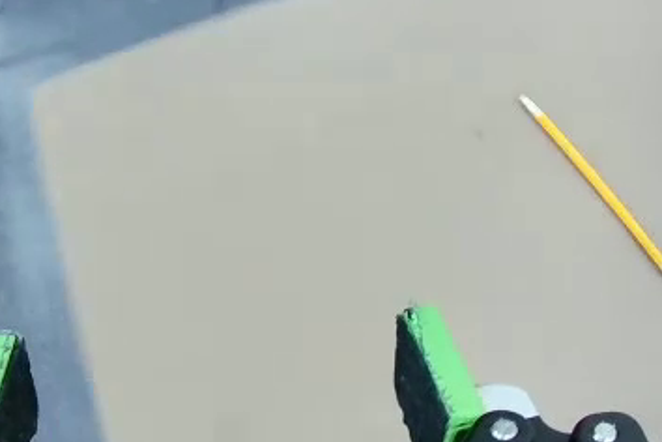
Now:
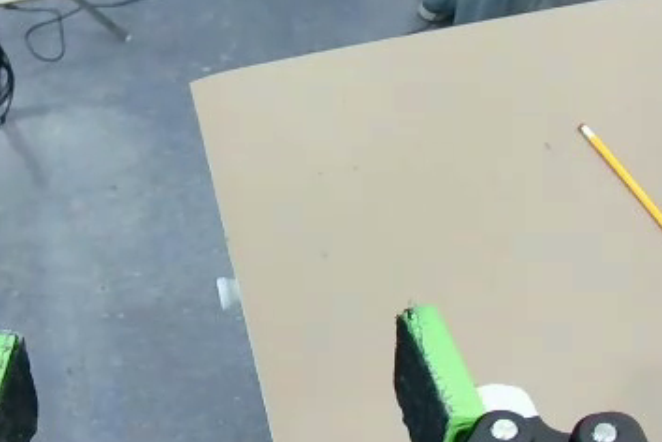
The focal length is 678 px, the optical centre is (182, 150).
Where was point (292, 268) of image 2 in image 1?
[141, 324]
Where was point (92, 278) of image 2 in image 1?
[56, 240]
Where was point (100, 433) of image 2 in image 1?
[80, 404]
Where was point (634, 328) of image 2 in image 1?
[584, 373]
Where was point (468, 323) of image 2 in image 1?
[358, 383]
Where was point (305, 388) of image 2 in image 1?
out of view
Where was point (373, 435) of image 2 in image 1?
out of view
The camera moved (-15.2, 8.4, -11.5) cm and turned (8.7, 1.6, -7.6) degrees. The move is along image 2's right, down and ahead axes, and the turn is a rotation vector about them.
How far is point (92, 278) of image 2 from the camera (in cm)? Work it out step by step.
In image 1: (56, 240)
Lens distortion: small
With the camera's turn undone = (56, 240) rotated by (-8.7, -1.6, 7.6) degrees = (14, 329)
Parallax in x = 14 - 92 = -78 px
Pixels from centre = 14 - 182 = -168 px
Depth = (focal length × move right - pixels from centre × move ahead) / parallax = (678 × (-15.2) - (-168) × (-11.5)) / (-78) = (-10305.6 - 1932) / (-78) = -12237.6 / (-78) = 156.9 cm
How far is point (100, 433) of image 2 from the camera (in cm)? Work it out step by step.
In image 1: (80, 404)
Lens distortion: too large to triangulate
Depth ≈ 132.9 cm
